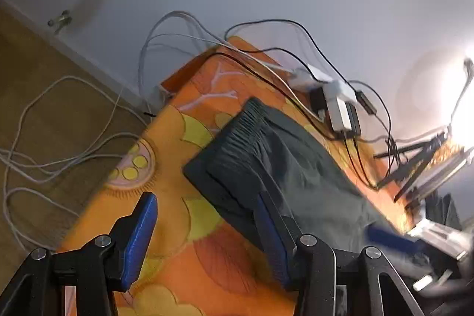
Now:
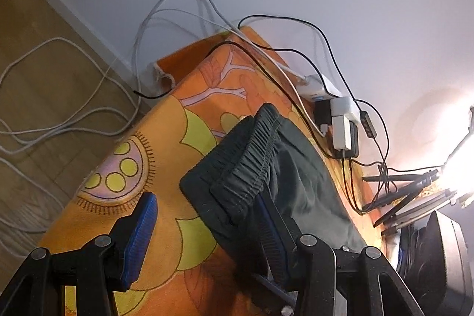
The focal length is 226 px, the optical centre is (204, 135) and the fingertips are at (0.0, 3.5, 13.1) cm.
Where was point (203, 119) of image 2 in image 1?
[198, 120]
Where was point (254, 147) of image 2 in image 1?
[239, 132]
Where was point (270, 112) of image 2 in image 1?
[253, 102]
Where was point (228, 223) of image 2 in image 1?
[229, 198]
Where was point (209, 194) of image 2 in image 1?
[207, 175]
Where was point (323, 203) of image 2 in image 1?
[327, 180]
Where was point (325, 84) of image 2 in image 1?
[312, 72]
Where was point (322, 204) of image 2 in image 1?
[327, 182]
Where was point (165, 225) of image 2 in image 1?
[173, 205]
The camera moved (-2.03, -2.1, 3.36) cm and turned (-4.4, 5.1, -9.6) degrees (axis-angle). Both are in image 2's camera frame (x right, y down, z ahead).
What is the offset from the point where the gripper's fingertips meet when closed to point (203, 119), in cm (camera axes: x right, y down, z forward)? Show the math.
Same point in image 1: (198, 120)
Lens distortion: small
Corrected for the turn = (198, 120) rotated by (4.4, -5.1, 9.6) degrees = (182, 100)
Shift in x = 182 - 203 = -21 px
Pixels from centre = 182 - 204 = -22 px
Depth = (focal length * move right - pixels from centre * move ahead) / shift = (226 * (-2.03) - (-22) * 3.36) / (-21) = (-458.78 - (-73.92)) / (-21) = -384.86 / (-21) = 18.3 cm
Right of the camera = (x - centre x) * depth / focal length = (203 - 204) * 18.3 / 226 = -0.1 cm
Down from the camera = (y - centre y) * depth / focal length = (119 - 135) * 18.3 / 226 = -1.3 cm
Offset = (right, down, depth) - fingertips = (-0.1, -1.3, 18.3) - (0.0, 3.5, 13.1) = (-0.1, -4.8, 5.2) cm
If I closed now, would that point be between the fingertips? no
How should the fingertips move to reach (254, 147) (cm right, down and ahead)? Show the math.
Same point in image 1: (239, 132)
Lens distortion: small
Corrected for the turn = (239, 132) rotated by (4.4, -5.1, 9.6) degrees = (220, 119)
Shift in x = 220 - 254 = -34 px
Pixels from centre = 220 - 204 = 16 px
Depth = (focal length * move right - pixels from centre * move ahead) / shift = (226 * (-2.03) - 16 * 3.36) / (-34) = (-458.78 - 53.76) / (-34) = -512.54 / (-34) = 15.1 cm
Right of the camera = (x - centre x) * depth / focal length = (254 - 204) * 15.1 / 226 = 3.3 cm
Down from the camera = (y - centre y) * depth / focal length = (147 - 135) * 15.1 / 226 = 0.8 cm
Offset = (right, down, depth) - fingertips = (3.3, 0.8, 15.1) - (0.0, 3.5, 13.1) = (3.3, -2.7, 2.0) cm
If I closed now, would that point be between the fingertips? no
